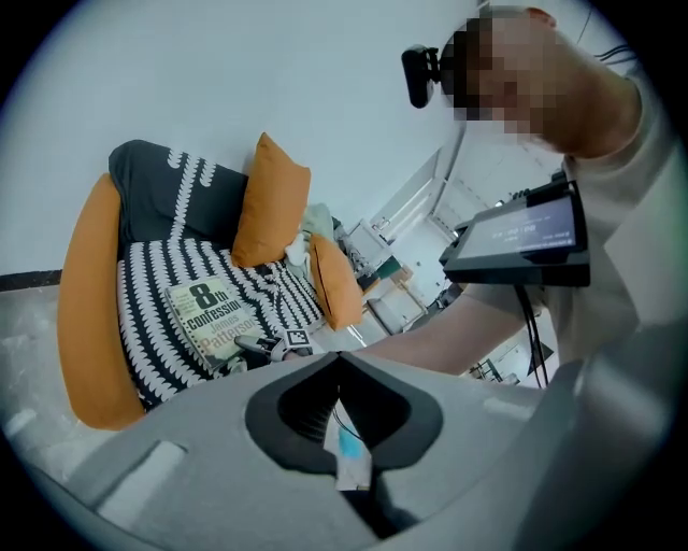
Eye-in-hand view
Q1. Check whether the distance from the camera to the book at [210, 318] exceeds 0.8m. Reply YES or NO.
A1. NO

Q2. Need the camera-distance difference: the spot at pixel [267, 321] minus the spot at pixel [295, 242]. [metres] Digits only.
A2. -0.32

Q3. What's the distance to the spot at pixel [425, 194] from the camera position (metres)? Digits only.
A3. 3.18

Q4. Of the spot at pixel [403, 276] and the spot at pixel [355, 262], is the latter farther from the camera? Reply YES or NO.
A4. NO

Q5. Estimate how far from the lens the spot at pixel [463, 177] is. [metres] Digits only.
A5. 2.52

